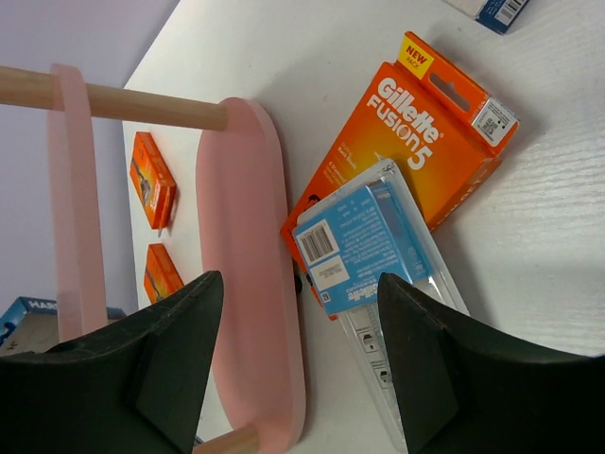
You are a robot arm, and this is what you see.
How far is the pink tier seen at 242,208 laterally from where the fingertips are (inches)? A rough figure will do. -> 2 left
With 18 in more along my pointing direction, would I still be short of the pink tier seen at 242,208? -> Nope
